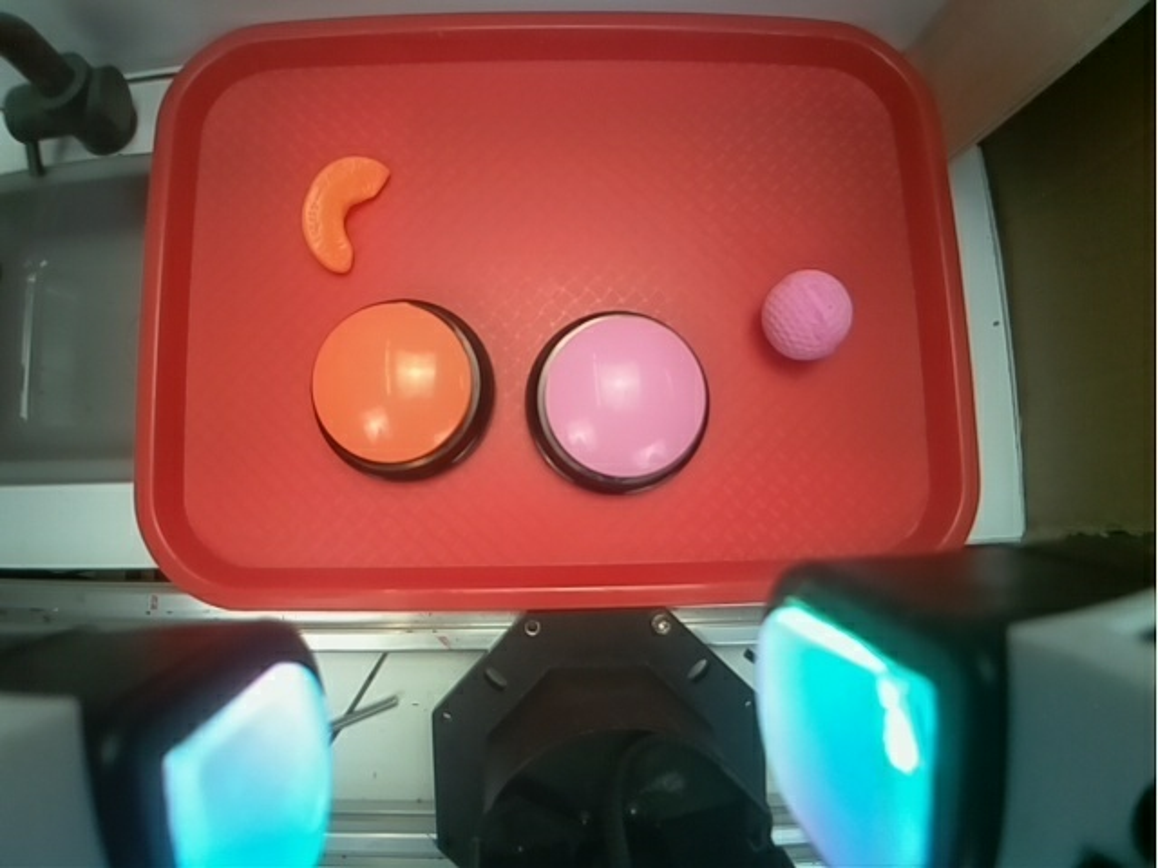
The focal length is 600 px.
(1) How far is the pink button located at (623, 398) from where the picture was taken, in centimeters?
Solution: Its depth is about 26.5cm.
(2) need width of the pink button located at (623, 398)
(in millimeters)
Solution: Probably around 81mm.
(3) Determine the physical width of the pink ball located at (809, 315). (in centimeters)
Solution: Maybe 4.0cm.
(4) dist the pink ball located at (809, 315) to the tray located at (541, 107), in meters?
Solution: About 0.177m.
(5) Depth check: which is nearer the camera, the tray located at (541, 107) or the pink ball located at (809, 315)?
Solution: That would be the pink ball.
